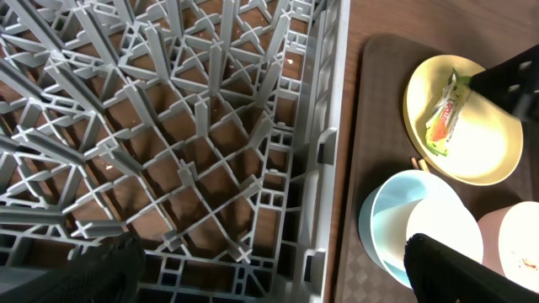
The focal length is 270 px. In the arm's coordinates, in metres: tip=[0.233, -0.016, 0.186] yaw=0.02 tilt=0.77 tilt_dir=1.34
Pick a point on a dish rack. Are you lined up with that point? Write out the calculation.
Dish rack: pixel (169, 138)
Spot straight below the gripper: (224, 236)
Error right in the image ≈ -0.063 m
Error up in the image ≈ 0.097 m
Image right, in the arm's axes = (cos(yaw), sin(yaw)) = (cos(0.02), sin(0.02)) = (1.000, 0.020)
Image up, in the arm's axes = (-sin(yaw), cos(yaw)) = (-0.020, 1.000)
Move = error right × image right + error up × image up = -0.063 × (1.000, 0.020) + 0.097 × (-0.020, 1.000) = (-0.065, 0.096) m
Target = tip + move = (0.233, -0.016) + (-0.065, 0.096) = (0.168, 0.080) m
Distance to move = √((-0.065)² + 0.096²) = 0.116 m
Lined up (within 0.02 m)? 0.116 ≥ 0.02, so no
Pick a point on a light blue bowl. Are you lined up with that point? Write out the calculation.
Light blue bowl: pixel (414, 184)
Spot straight below the gripper: (224, 236)
Error right in the image ≈ 0.204 m
Error up in the image ≈ 0.057 m
Image right, in the arm's axes = (cos(yaw), sin(yaw)) = (cos(0.02), sin(0.02)) = (1.000, 0.020)
Image up, in the arm's axes = (-sin(yaw), cos(yaw)) = (-0.020, 1.000)
Move = error right × image right + error up × image up = 0.204 × (1.000, 0.020) + 0.057 × (-0.020, 1.000) = (0.203, 0.061) m
Target = tip + move = (0.233, -0.016) + (0.203, 0.061) = (0.436, 0.045) m
Distance to move = √(0.203² + 0.061²) = 0.212 m
Lined up (within 0.02 m)? 0.212 ≥ 0.02, so no
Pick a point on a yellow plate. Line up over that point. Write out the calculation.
Yellow plate: pixel (480, 162)
Spot straight below the gripper: (224, 236)
Error right in the image ≈ 0.335 m
Error up in the image ≈ 0.096 m
Image right, in the arm's axes = (cos(yaw), sin(yaw)) = (cos(0.02), sin(0.02)) = (1.000, 0.020)
Image up, in the arm's axes = (-sin(yaw), cos(yaw)) = (-0.020, 1.000)
Move = error right × image right + error up × image up = 0.335 × (1.000, 0.020) + 0.096 × (-0.020, 1.000) = (0.333, 0.103) m
Target = tip + move = (0.233, -0.016) + (0.333, 0.103) = (0.566, 0.087) m
Distance to move = √(0.333² + 0.103²) = 0.349 m
Lined up to begin with (within 0.02 m)? 0.349 ≥ 0.02, so no
